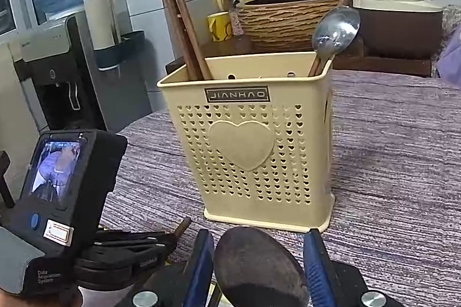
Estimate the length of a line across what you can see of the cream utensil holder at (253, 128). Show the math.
Actual size ≈ 13.3 cm
Edge pixels: (181, 145), (331, 141)
Size in pixels = √((331 - 181)² + (145 - 141)²) = 150 px
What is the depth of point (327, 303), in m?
0.078
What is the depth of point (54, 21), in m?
0.796
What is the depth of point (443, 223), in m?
0.275
